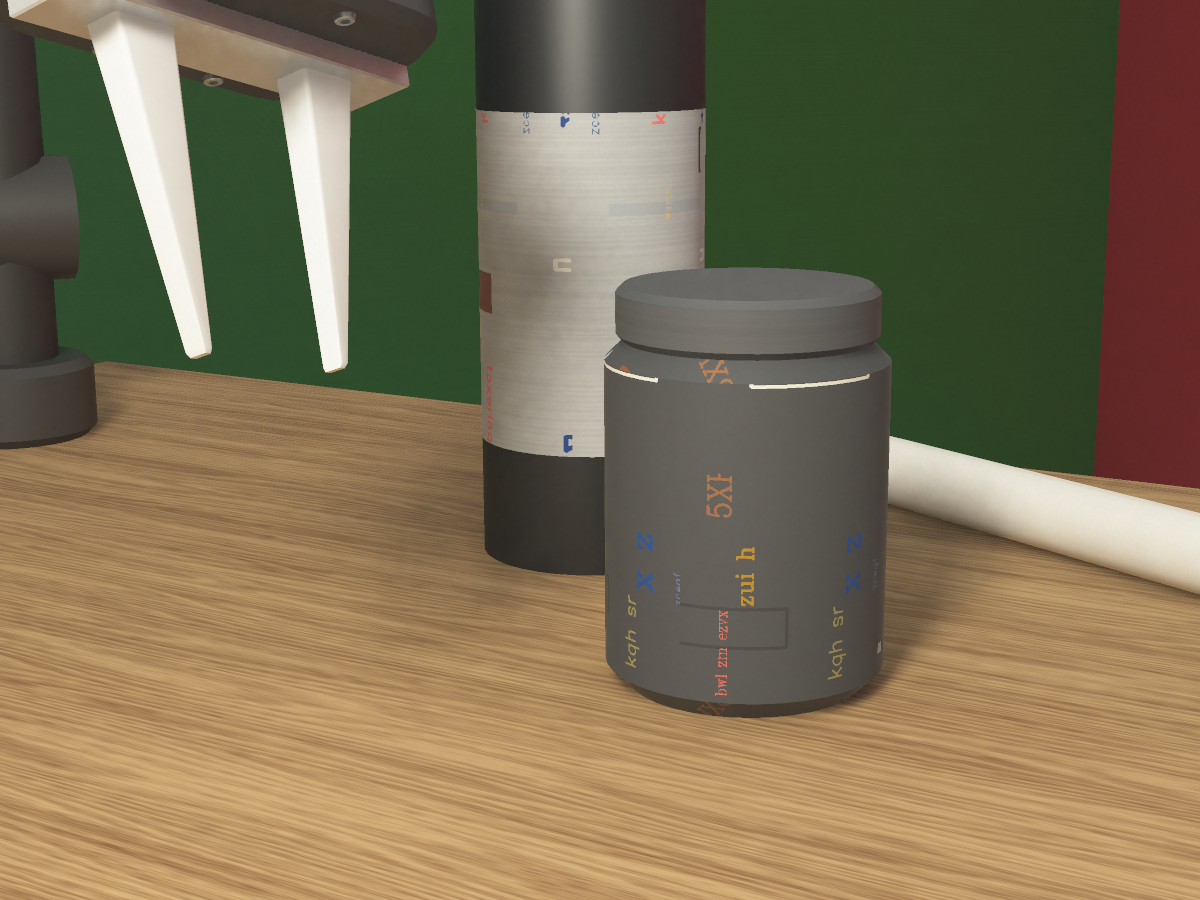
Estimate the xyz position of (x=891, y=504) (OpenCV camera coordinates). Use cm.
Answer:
(10.9, 2.0, 69.2)

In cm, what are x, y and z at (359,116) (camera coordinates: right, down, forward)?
(-37.8, -52.4, 290.6)

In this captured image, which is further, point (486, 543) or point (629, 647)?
point (486, 543)

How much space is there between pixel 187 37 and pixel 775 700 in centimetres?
21.7

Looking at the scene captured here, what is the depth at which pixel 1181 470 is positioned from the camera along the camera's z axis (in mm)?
3665

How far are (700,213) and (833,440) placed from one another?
0.538 ft

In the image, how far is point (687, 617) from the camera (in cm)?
47.4

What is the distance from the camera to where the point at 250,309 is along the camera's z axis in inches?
113.19

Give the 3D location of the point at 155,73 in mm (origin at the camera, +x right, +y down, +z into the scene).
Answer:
(-94, -80, 392)

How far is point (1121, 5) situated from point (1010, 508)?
3.283 metres

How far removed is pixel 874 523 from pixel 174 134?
0.204 m

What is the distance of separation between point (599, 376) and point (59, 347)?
0.354 meters

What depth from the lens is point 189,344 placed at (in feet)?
1.280

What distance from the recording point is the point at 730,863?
1.307 feet

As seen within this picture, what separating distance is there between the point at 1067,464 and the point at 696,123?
3.368 metres

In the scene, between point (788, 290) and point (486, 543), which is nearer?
point (788, 290)

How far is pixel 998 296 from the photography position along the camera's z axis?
11.968 feet

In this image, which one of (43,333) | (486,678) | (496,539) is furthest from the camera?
(43,333)

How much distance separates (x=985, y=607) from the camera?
57.4 centimetres

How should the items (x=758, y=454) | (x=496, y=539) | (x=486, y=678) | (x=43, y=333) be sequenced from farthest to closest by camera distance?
(x=43, y=333)
(x=496, y=539)
(x=486, y=678)
(x=758, y=454)

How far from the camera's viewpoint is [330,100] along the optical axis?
0.439 meters

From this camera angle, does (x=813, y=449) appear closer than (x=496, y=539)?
Yes

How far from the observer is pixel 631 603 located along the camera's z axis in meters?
0.487
